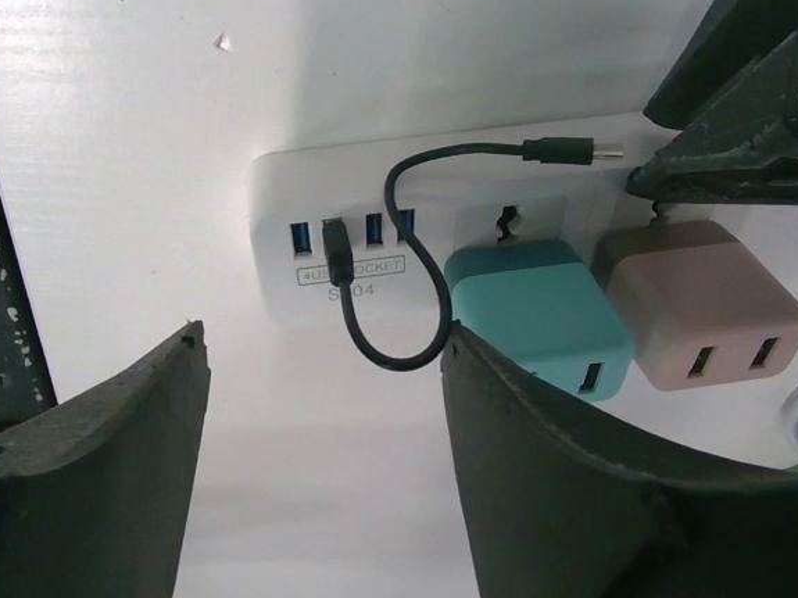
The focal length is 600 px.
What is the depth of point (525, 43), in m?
0.177
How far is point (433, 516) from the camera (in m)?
0.362
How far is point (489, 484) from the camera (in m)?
0.105
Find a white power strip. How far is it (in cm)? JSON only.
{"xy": [312, 183], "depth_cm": 17.4}
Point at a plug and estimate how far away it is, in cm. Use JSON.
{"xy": [718, 321], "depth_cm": 15.7}
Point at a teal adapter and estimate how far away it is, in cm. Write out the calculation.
Location: (525, 293)
Opposite edges: (467, 250), (628, 367)
Size in the image = sqrt((628 - 467)^2 + (367 - 250)^2) = 199 px
True size ≈ 5.4 cm
Depth = focal length * true size / size in the image = 600 * 5.4 / 199 = 16.3 cm
